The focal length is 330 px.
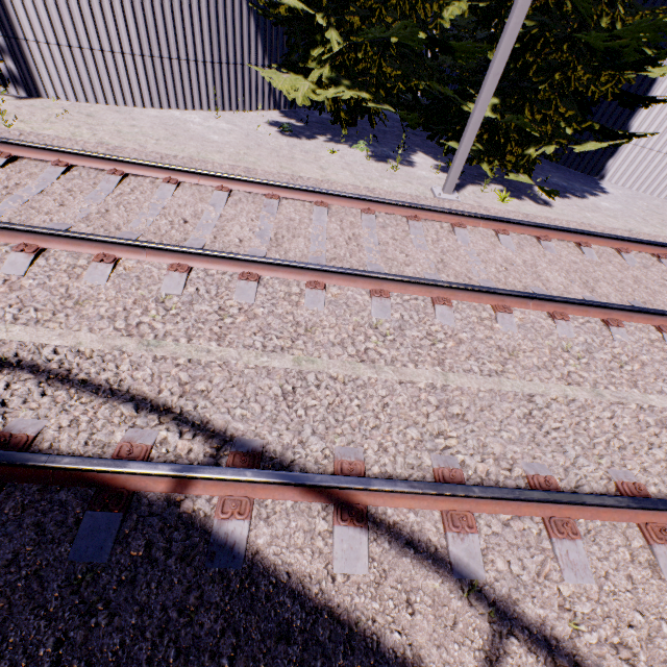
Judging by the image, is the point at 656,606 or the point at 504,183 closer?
the point at 656,606

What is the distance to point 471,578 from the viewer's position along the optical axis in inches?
84.9

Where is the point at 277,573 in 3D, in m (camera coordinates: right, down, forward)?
(-0.34, 1.45, 2.02)

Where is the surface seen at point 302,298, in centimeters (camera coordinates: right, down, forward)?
(-35, -40, 381)

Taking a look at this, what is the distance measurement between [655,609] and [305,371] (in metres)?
2.98

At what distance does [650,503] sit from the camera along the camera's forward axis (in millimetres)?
2469

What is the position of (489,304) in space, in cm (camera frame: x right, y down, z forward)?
(198, -36, 424)

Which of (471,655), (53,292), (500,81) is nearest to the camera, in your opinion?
(471,655)

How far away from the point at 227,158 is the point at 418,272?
4600mm

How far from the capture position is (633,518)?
2537mm

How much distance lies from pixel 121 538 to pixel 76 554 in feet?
0.74

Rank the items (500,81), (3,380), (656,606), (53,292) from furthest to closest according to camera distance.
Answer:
(500,81)
(53,292)
(3,380)
(656,606)

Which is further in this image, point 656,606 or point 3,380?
point 3,380

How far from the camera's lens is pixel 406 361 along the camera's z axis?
3.54m

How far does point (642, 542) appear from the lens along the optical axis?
2.48 meters

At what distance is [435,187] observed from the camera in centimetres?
698

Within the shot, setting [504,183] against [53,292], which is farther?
[504,183]

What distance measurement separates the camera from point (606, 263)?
18.5ft

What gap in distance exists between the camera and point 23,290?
131 inches

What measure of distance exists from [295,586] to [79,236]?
154 inches

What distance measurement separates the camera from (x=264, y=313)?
3600 millimetres

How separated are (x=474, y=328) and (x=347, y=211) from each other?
2852mm

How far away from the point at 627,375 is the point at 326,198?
15.4 feet
